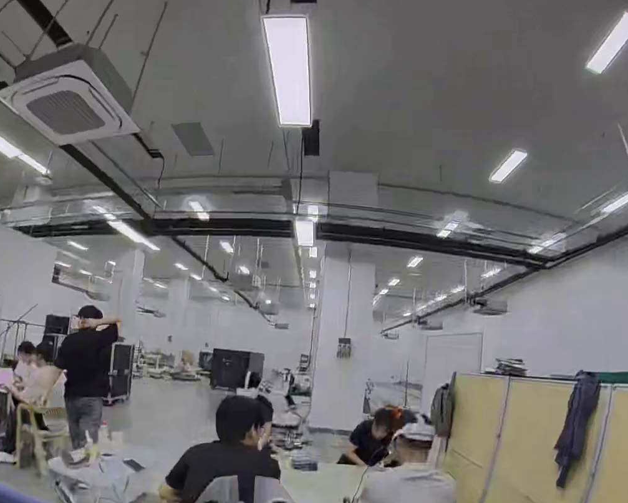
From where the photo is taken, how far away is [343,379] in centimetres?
616.2

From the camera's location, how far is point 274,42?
2131mm

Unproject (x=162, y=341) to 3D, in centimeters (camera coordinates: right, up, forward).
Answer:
(-344.7, -198.6, 735.3)

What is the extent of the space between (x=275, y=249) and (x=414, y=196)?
3.288 meters

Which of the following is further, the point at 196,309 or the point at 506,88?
the point at 196,309

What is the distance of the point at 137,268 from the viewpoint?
7249mm

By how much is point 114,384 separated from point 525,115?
8601 mm

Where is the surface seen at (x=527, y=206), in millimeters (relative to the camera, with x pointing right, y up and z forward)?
(4923, 1255, 7366)

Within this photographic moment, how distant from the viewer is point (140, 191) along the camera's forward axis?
6.274m

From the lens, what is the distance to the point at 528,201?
7.187m

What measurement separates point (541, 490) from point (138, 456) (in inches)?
89.34

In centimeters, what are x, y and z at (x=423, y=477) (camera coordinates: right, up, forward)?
(49.4, -89.4, 122.7)

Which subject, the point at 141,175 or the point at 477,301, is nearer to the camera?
the point at 141,175

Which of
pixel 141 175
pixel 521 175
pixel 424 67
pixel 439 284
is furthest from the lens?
pixel 439 284

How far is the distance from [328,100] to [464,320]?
6.202 metres

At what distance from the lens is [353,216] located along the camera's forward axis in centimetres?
696.0

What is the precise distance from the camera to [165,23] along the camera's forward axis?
12.023 ft

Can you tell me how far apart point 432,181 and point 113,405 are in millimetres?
7899

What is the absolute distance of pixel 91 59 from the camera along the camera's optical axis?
2.107 metres

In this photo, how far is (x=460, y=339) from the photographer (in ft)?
10.794

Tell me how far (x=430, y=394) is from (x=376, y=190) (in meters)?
4.991

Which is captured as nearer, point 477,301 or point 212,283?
point 212,283

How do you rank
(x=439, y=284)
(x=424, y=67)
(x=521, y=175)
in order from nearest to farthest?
(x=424, y=67), (x=521, y=175), (x=439, y=284)
